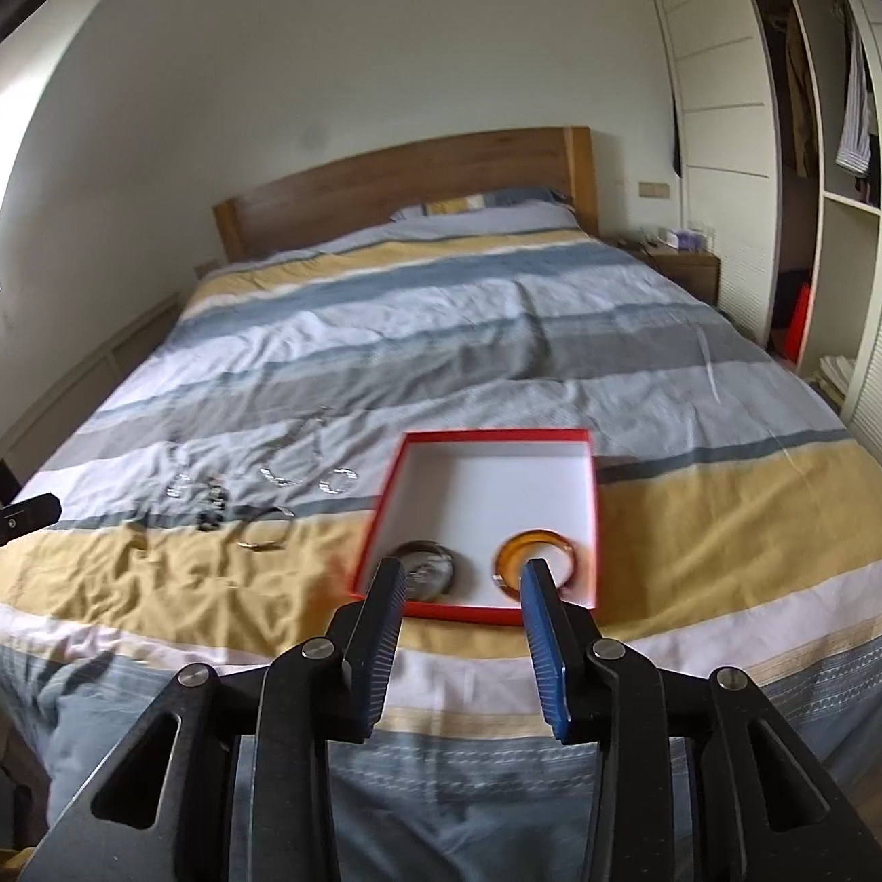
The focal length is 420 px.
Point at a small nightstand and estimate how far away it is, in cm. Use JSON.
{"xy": [696, 271], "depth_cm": 150.0}
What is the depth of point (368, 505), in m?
0.448
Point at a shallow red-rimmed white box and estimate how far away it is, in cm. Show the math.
Location: (466, 491)
Edge pixels: (370, 526), (596, 526)
Size in the image = 596 − 370 = 226 px
Real size ≈ 21.7 cm
Depth = focal length × real size ÷ size in the image = 420 × 21.7 ÷ 226 = 40.3 cm
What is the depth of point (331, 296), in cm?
115.9
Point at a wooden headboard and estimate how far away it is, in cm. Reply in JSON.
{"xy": [311, 206], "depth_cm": 163.1}
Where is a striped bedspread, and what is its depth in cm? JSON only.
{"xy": [756, 543], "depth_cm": 31.5}
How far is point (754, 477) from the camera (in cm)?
37.2
